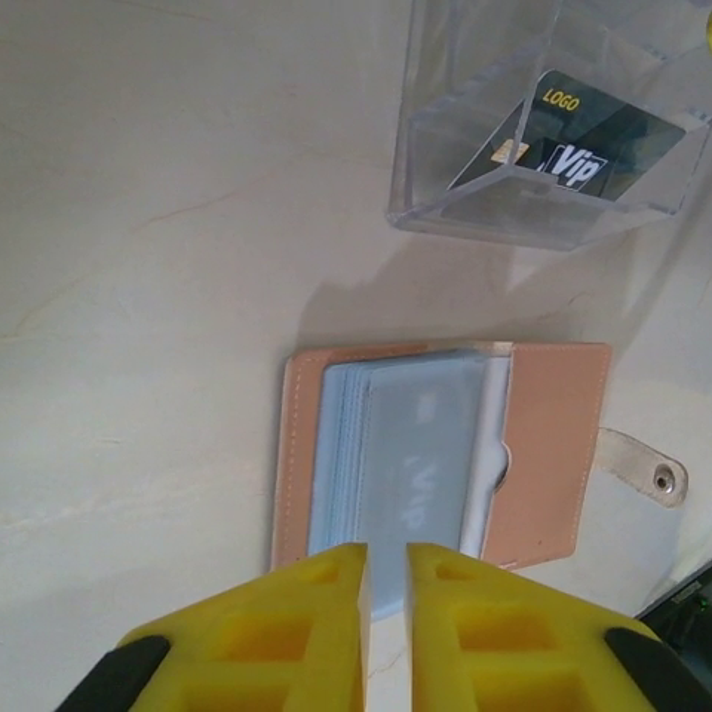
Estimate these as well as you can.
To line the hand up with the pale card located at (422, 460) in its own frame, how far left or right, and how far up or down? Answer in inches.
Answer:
right by 0.5 in, down by 2.0 in
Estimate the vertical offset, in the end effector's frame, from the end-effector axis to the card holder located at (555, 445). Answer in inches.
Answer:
down by 2.9 in
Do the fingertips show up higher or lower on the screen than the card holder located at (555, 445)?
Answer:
lower
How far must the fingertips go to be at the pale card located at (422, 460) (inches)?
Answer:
4.4 in
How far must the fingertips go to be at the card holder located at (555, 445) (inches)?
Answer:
7.0 in
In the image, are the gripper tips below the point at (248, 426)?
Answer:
yes
